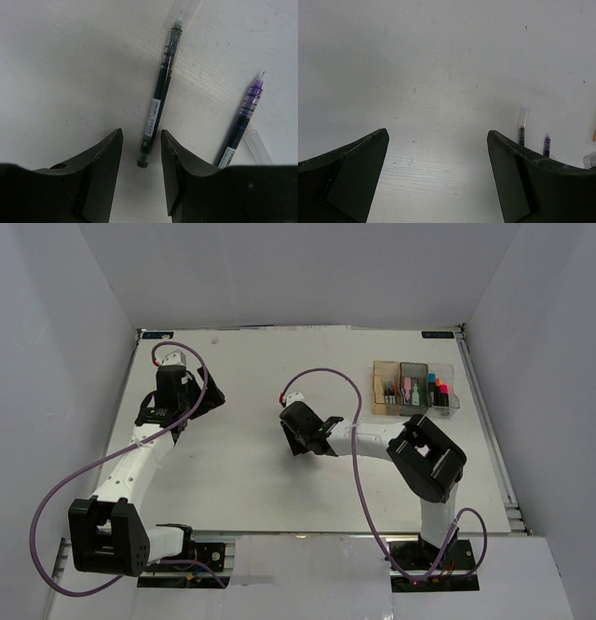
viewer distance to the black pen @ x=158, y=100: 0.140 metres.
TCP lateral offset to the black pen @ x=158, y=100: Right 0.013 metres.
